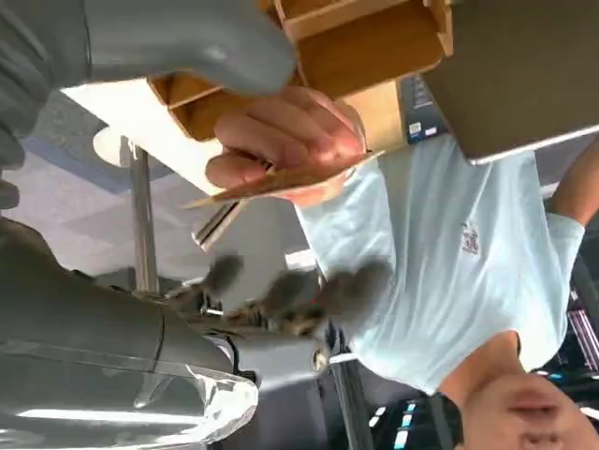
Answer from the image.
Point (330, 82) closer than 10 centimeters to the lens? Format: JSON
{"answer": false}
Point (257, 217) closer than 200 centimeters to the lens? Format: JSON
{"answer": true}
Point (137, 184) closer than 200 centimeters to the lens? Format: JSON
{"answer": true}
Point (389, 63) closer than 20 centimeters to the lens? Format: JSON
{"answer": false}
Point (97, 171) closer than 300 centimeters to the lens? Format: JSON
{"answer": true}
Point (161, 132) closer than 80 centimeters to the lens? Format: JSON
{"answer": true}
